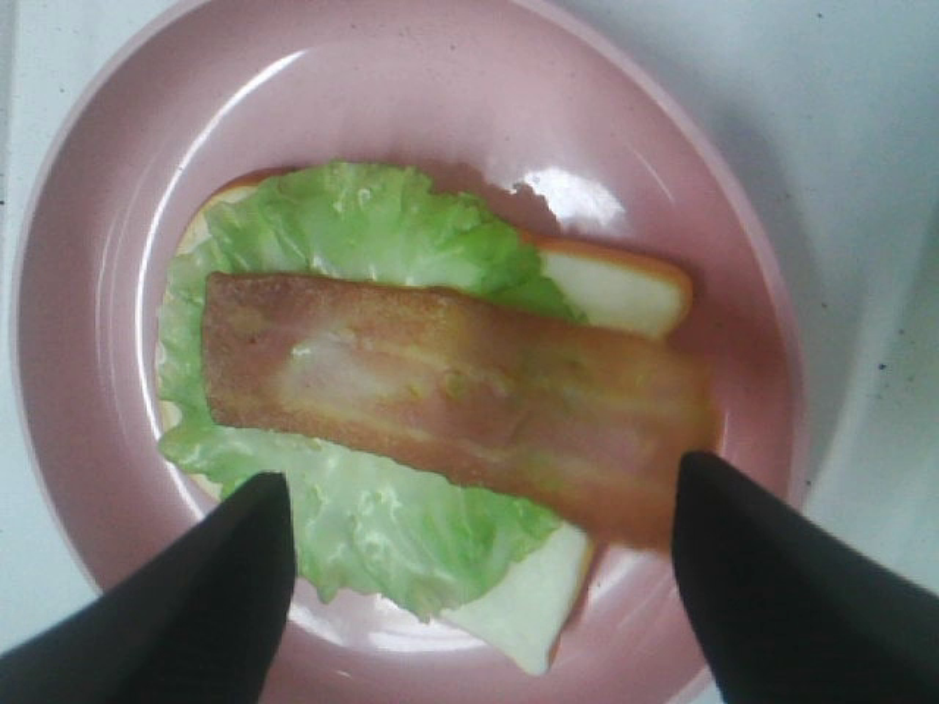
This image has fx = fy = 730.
[INFO] left or right from the fingertips to the bacon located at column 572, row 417: right
[INFO] the lettuce position wrt fingertips: left by 0.020 m / down by 0.041 m / forward by 0.052 m
[INFO] fingers to the bacon forward along the gripper's pointing direction: 0.042 m
